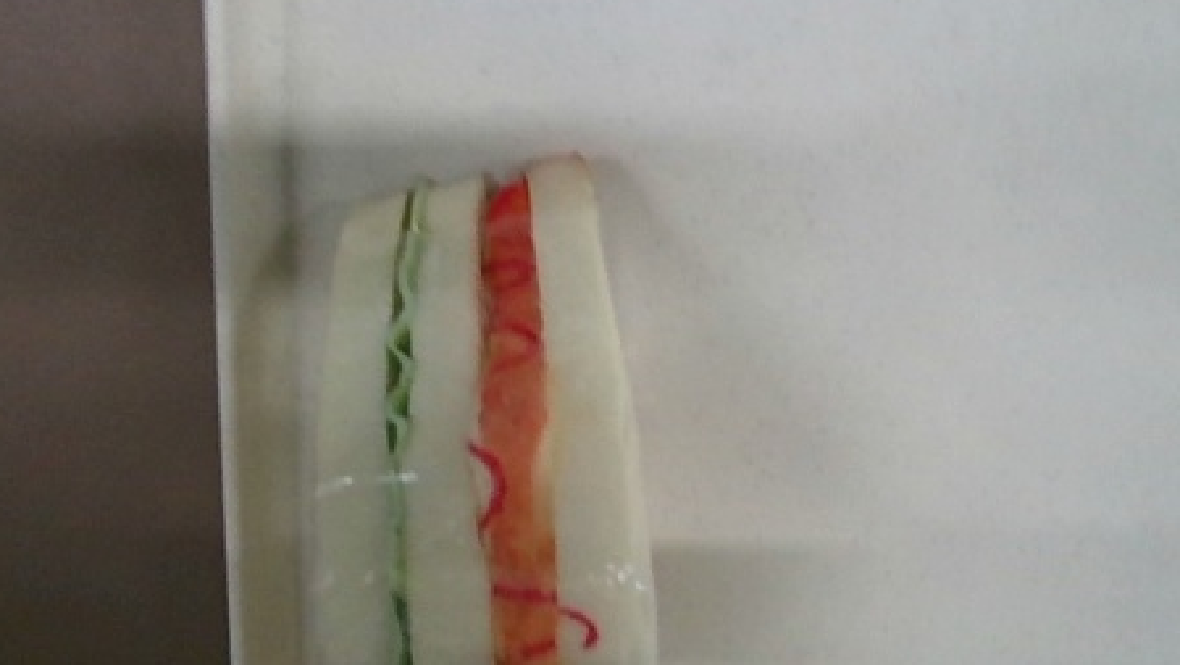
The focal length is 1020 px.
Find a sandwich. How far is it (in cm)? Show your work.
Position in the image: (476, 534)
Edges: (306, 544), (647, 544)
Apparent size = 647 − 306 = 341 px
Actual size ≈ 5.1 cm
Depth = focal length × actual size / apparent size = 1020 × 5.1 / 341 = 15.3 cm
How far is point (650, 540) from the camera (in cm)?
21.8
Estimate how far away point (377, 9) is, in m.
0.193
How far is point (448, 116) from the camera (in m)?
0.198
